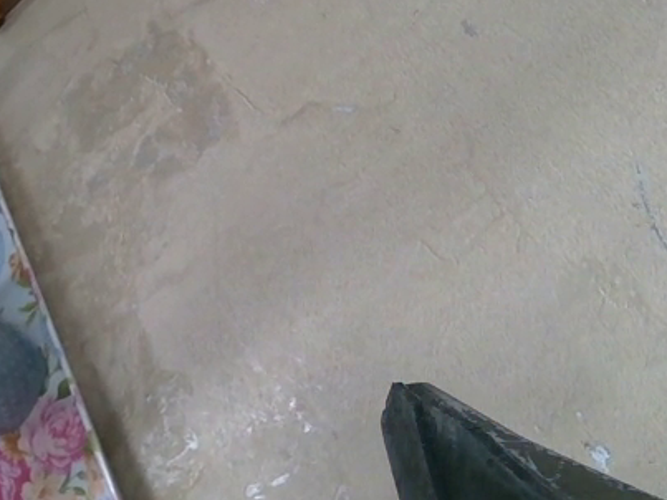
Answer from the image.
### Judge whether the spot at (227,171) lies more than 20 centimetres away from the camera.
Yes.

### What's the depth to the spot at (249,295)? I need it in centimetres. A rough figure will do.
It's about 27 centimetres away.

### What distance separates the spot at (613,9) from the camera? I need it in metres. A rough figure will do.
I'd say 0.26 metres.

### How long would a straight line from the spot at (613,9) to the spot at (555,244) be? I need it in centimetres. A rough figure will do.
~9 centimetres

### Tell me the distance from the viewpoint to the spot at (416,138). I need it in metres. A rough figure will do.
0.27 metres or so.

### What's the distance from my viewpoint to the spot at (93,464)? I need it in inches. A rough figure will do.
Around 10 inches.

